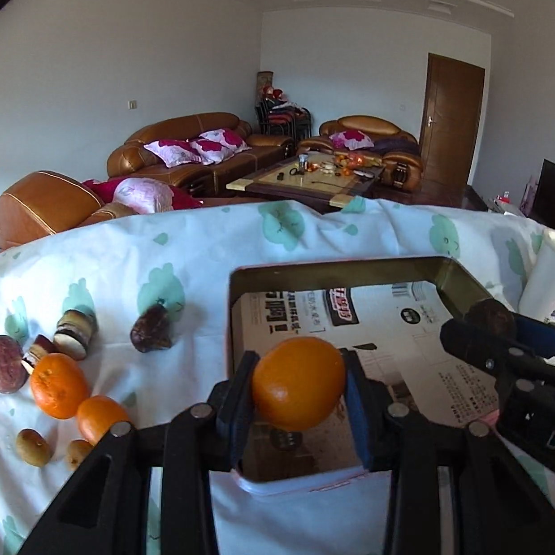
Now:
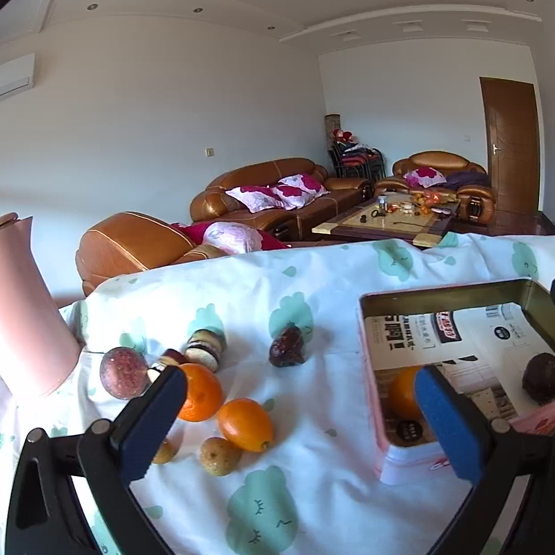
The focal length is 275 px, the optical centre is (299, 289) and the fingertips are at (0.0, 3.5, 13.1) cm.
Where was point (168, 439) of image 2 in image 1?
[43, 439]
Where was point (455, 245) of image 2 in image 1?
[361, 212]
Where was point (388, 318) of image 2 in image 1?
[270, 294]
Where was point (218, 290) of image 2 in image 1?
[89, 263]
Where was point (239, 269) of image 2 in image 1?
[110, 237]
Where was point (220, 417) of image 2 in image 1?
[78, 418]
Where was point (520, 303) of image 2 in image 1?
[435, 282]
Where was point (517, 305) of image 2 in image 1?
[431, 284]
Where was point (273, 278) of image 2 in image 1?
[143, 246]
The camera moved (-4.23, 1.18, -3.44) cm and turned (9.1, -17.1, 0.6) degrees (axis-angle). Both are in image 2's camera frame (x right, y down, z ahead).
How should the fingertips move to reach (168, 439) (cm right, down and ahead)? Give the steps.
Match in image 1: (43, 439)
Lens distortion: too large to triangulate
Depth ≈ 17.4 cm
Right of the camera ≈ -10.3 cm
Down from the camera ≈ 11.8 cm
Offset = (right, down, depth) - fingertips = (-10.3, 11.8, 17.4) - (0.0, 3.5, 13.1) = (-10.3, 8.3, 4.3) cm
Is that point where the fingertips would close? no
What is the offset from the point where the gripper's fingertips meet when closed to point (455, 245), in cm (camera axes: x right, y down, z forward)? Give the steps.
Match in image 1: (361, 212)
Lens distortion: too large to triangulate
Depth ≈ 29.0 cm
Right of the camera ≈ 18.8 cm
Down from the camera ≈ -5.3 cm
Offset = (right, down, depth) - fingertips = (18.8, -5.3, 29.0) - (0.0, 3.5, 13.1) = (18.8, -8.8, 15.9) cm
Is that point where the fingertips would close? no
